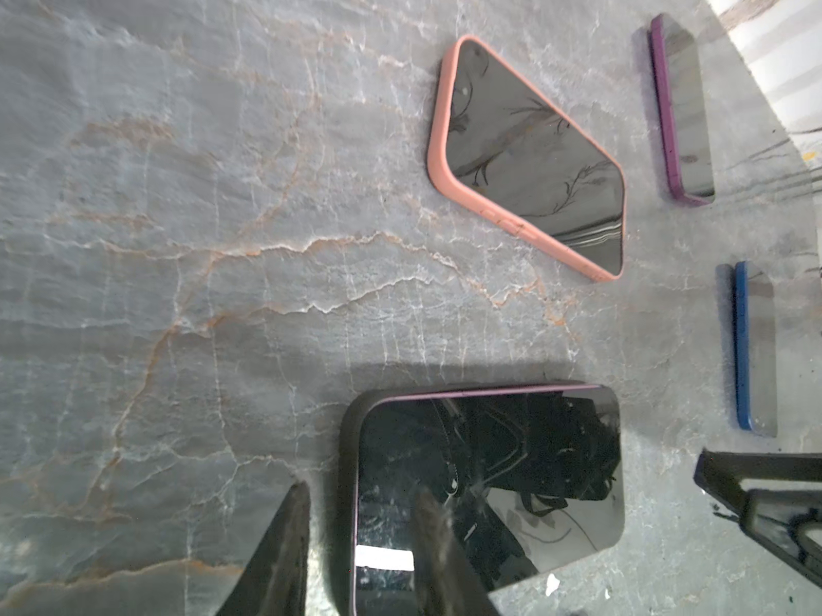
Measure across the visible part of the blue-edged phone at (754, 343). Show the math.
True size ≈ 14.8 cm
Opposite edges: (753, 264), (757, 433)
Size in the image = √((757 - 753)² + (433 - 264)²) = 169 px
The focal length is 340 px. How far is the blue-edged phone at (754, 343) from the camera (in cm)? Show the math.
Depth = focal length · true size / size in the image = 340 · 14.8 / 169 = 29.8 cm
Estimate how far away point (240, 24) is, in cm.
12.0
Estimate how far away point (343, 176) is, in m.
0.134
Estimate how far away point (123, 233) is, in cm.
9.7
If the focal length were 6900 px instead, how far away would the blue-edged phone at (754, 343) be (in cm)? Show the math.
Depth = focal length · true size / size in the image = 6900 · 14.8 / 169 = 604.3 cm
